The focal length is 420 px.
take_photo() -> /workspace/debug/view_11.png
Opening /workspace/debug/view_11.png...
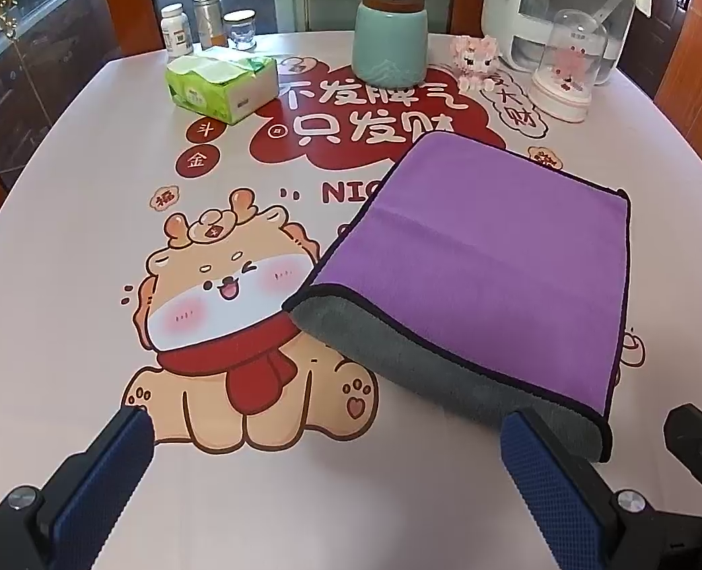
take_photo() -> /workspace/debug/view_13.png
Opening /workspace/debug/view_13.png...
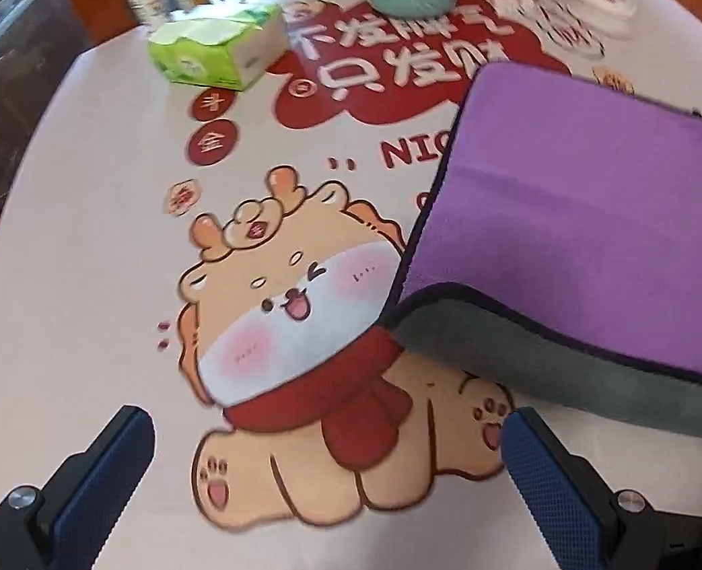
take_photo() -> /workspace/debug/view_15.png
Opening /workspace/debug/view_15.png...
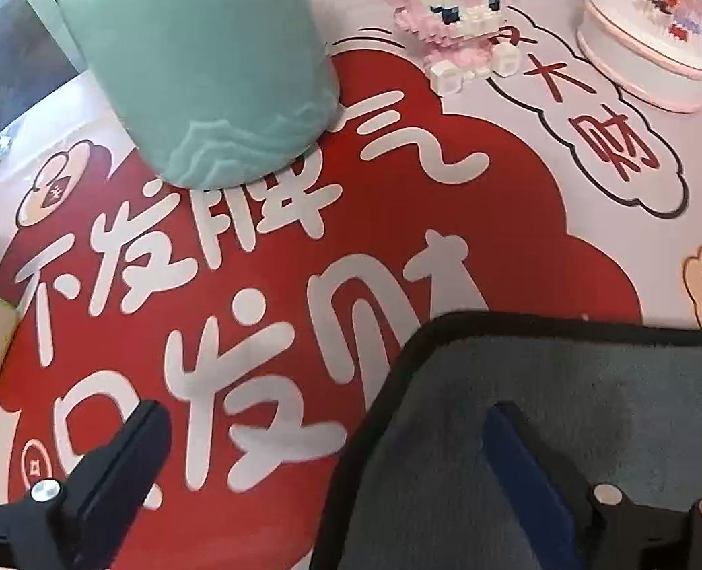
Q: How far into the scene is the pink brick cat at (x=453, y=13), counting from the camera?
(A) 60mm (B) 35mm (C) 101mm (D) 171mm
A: D
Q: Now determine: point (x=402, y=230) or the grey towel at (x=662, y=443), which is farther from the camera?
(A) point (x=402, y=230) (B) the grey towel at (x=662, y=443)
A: A
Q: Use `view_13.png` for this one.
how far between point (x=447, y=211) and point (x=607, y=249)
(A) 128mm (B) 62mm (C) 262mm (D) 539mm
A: A
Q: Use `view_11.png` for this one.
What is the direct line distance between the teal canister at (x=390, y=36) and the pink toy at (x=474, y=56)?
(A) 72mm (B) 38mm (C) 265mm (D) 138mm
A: D
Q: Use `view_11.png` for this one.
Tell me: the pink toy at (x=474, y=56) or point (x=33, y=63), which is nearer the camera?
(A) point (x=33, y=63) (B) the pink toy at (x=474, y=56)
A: B
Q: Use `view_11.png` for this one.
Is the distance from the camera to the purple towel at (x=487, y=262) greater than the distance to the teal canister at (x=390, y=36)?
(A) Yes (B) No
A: B
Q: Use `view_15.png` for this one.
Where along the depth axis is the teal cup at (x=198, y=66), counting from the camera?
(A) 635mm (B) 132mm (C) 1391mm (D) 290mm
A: B
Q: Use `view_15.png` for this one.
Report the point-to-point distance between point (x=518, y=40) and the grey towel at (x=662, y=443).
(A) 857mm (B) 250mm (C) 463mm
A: B
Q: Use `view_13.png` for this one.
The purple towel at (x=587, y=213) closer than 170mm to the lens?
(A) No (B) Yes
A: A
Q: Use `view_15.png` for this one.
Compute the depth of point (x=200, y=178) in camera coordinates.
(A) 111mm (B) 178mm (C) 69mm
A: B
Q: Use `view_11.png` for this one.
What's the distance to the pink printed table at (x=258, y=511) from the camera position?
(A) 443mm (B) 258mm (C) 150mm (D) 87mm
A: B
